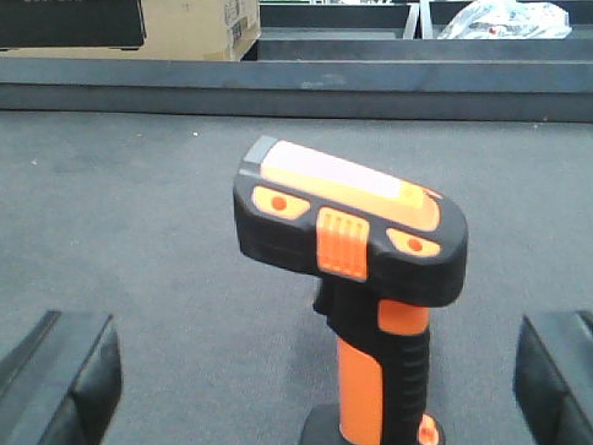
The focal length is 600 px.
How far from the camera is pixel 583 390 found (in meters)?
0.090

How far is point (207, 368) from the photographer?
0.423 metres

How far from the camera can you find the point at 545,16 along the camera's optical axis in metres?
1.415

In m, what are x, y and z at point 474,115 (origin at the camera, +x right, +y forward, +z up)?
(0.234, 0.782, 0.140)

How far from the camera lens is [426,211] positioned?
0.863 feet

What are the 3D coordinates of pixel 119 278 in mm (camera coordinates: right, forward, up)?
(-149, 520, -47)

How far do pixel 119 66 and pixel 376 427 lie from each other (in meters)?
0.675

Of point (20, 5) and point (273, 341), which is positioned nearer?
point (273, 341)

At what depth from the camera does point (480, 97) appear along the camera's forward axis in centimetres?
76.9

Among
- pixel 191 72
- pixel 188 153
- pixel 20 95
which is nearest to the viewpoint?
pixel 188 153

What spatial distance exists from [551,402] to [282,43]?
3.323 ft

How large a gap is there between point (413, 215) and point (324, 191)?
4.0cm

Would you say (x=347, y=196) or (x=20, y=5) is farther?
(x=20, y=5)

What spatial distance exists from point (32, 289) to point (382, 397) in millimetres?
335

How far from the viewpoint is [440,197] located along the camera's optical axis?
27.9cm

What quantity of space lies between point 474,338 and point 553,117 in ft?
1.462

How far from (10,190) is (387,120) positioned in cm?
46.3

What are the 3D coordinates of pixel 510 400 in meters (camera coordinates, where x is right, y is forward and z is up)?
(0.133, 0.384, -0.111)

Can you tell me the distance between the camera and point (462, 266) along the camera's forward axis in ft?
0.849

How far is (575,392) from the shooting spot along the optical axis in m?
0.091

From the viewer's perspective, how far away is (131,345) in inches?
17.62

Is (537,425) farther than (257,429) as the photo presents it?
No

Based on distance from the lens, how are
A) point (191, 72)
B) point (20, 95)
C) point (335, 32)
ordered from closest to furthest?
point (191, 72)
point (20, 95)
point (335, 32)
